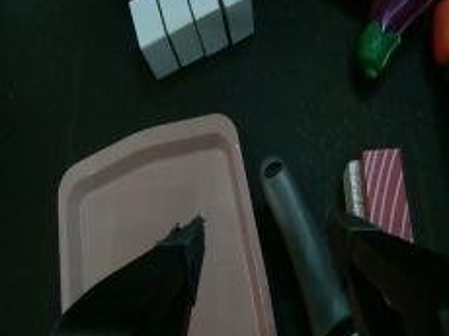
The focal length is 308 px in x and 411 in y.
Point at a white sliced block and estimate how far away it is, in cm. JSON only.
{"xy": [178, 18], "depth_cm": 23.6}
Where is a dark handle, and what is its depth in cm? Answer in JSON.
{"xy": [295, 235], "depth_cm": 19.7}
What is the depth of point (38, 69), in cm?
28.3
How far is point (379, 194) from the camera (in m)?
0.208
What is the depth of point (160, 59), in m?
0.251
